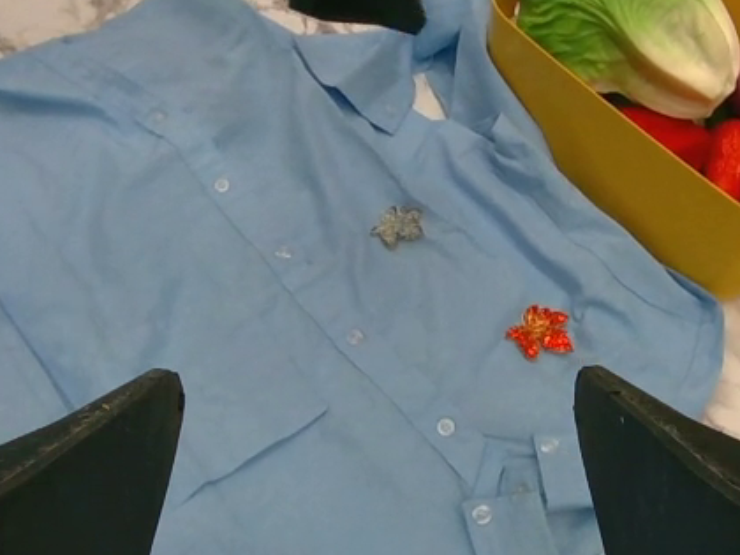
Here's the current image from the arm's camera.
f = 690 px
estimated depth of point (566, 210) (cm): 51.3
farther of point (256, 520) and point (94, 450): point (256, 520)
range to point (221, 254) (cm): 51.7
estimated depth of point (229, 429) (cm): 44.0
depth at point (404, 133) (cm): 59.6
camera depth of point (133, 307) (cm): 48.9
